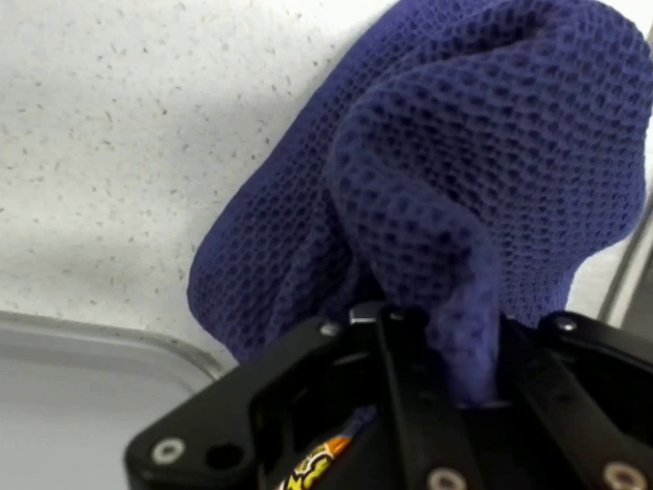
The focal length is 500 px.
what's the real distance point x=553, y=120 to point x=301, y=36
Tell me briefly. approx 11.5 centimetres
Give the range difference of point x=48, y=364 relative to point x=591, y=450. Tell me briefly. Approximately 17.6 centimetres.
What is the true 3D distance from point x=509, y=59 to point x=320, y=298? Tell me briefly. Roughly 8.3 centimetres in a straight line.
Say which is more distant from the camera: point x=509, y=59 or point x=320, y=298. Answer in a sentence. I think point x=320, y=298.
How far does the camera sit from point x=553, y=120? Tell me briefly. About 12.8 centimetres from the camera.
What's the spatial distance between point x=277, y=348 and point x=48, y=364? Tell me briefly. About 19.5 centimetres, straight-line.
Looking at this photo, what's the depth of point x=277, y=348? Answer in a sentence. The depth is 11.2 centimetres.
